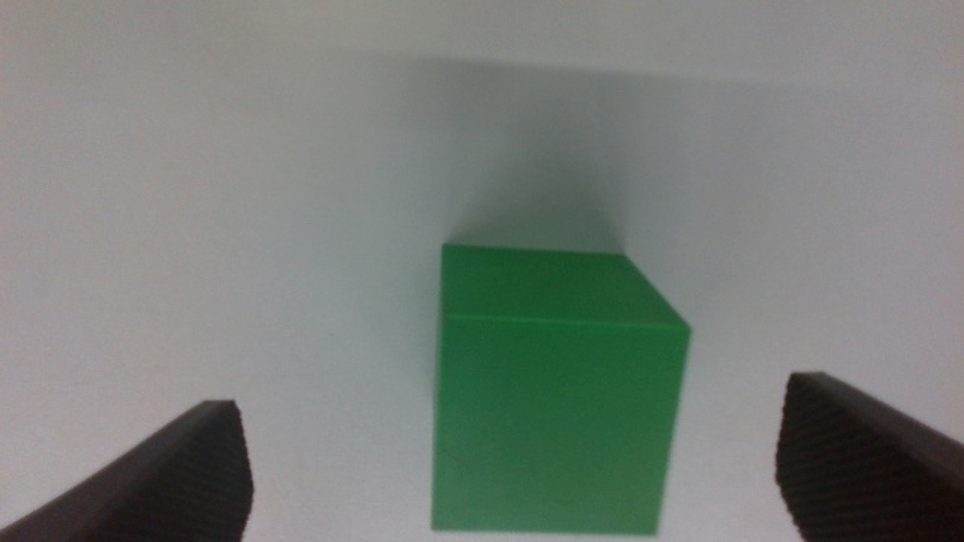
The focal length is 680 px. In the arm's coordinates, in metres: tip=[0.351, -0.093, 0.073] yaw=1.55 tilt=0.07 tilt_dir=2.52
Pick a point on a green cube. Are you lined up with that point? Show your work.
Green cube: at (553, 390)
Spot straight below the gripper: (502, 384)
Gap right in the image ≈ 0.011 m
Gap up in the image ≈ -0.002 m
Image right, in the arm's axes = (cos(yaw), sin(yaw)) = (cos(1.55), sin(1.55)) = (0.021, 1.000)
Image up, in the arm's axes = (-sin(yaw), cos(yaw)) = (-1.000, 0.021)
Move = gap right × image right + gap up × image up = 0.011 × (0.021, 1.000) + (-0.002) × (-1.000, 0.021) = (0.002, 0.011) m
Goal = tip + move = (0.351, -0.093) + (0.002, 0.011) = (0.353, -0.082) m
Distance to move = √(0.002² + 0.011²) = 0.011 m
Lined up (within 0.02 m)? 0.011 < 0.02, so yes
